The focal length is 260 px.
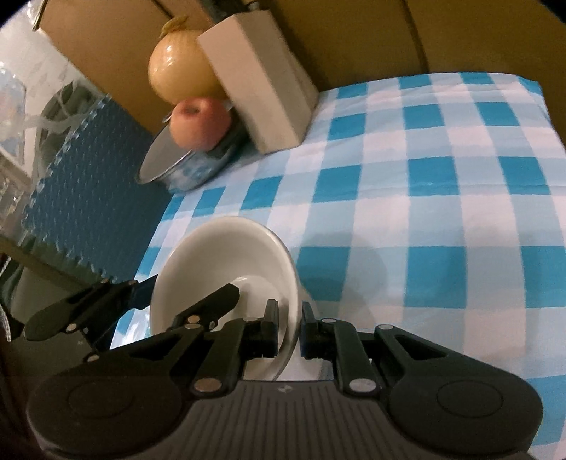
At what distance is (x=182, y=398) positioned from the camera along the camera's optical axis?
0.163 feet

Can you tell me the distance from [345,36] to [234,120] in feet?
0.787

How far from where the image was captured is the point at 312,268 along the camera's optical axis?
26.1cm

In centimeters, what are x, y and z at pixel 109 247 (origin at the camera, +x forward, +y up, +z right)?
(71.2, 0.2, -55.3)

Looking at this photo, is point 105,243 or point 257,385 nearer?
point 257,385

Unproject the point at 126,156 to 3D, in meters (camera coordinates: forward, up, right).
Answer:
(0.730, 0.303, -0.520)

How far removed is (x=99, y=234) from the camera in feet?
2.224

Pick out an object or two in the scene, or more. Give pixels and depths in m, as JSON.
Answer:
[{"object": "bowl", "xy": [219, 255], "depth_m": 0.178}, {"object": "cloth", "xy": [424, 176], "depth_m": 0.244}, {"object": "blue foam mat", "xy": [81, 170], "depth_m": 0.599}]

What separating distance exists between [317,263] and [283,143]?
212 millimetres

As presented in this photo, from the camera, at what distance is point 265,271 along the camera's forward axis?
0.566ft

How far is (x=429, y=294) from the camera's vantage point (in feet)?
0.625

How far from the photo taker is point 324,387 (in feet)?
0.185

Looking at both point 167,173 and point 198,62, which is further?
point 167,173

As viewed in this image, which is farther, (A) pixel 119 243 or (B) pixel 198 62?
(A) pixel 119 243

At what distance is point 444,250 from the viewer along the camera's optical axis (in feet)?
0.656

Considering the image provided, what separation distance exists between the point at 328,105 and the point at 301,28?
0.497 feet

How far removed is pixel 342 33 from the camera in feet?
1.048

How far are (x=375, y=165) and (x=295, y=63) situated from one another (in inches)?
9.42
